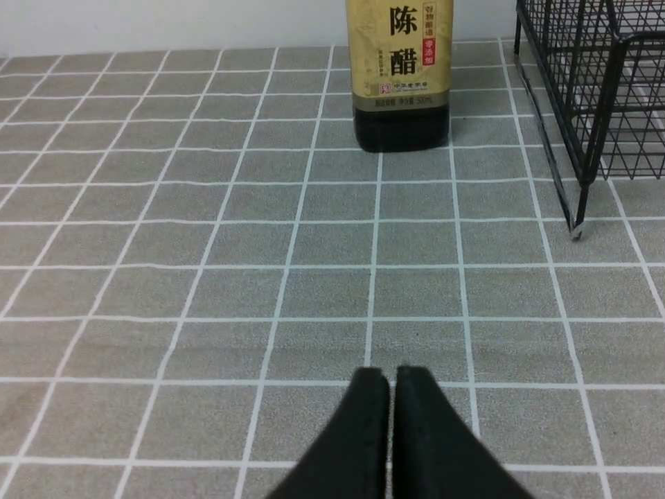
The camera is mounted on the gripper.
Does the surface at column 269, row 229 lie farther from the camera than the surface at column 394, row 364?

yes

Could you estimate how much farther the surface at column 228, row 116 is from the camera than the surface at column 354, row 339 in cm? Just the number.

17.0

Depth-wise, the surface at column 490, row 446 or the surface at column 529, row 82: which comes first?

surface at column 490, row 446

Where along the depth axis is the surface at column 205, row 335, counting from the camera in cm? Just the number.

31.3

